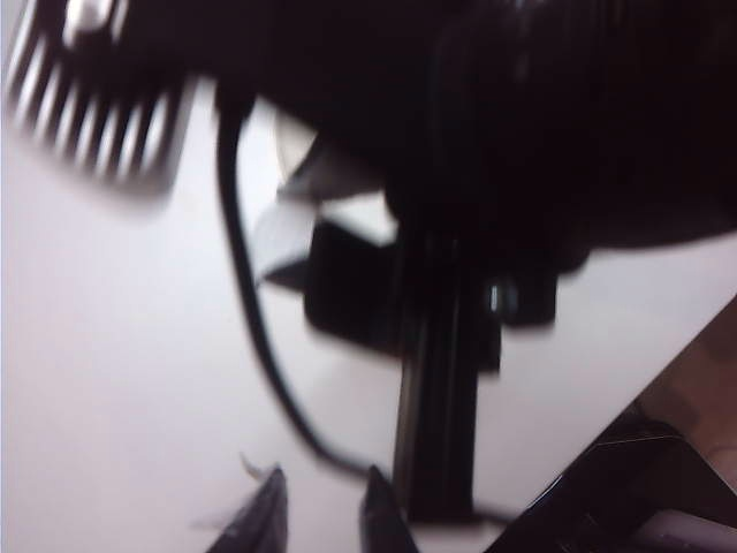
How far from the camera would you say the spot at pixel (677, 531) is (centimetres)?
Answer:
79.4 cm.
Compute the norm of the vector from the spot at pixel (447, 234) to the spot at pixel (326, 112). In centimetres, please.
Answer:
3.9 cm.
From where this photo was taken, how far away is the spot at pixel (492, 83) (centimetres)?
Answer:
9.9 cm.
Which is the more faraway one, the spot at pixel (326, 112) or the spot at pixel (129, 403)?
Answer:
The spot at pixel (129, 403).
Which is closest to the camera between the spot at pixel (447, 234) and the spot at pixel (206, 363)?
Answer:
The spot at pixel (447, 234).
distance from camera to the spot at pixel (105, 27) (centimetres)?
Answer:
9.3 cm.
